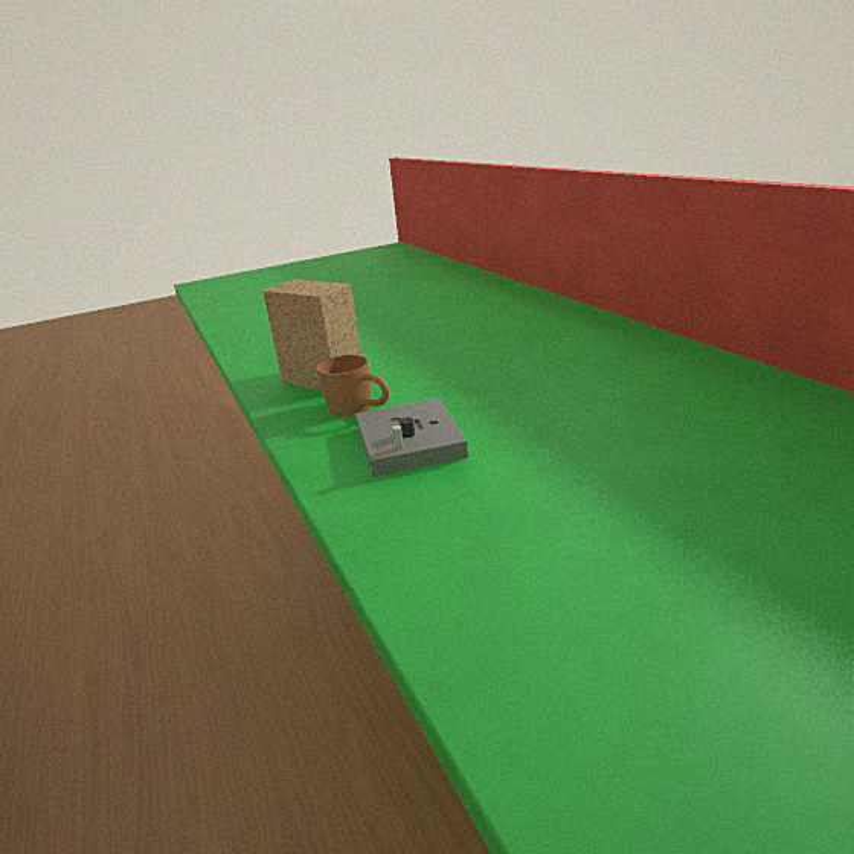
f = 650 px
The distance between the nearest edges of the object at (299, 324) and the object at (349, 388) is 0.020 metres.
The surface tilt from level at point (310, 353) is 90 degrees.
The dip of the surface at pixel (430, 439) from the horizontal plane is 1 degree.
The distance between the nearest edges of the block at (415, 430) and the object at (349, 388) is 0.015 metres.
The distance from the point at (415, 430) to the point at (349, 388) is 0.135 metres.
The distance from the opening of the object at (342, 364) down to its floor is 0.063 metres.
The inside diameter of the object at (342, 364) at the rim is 0.066 metres.
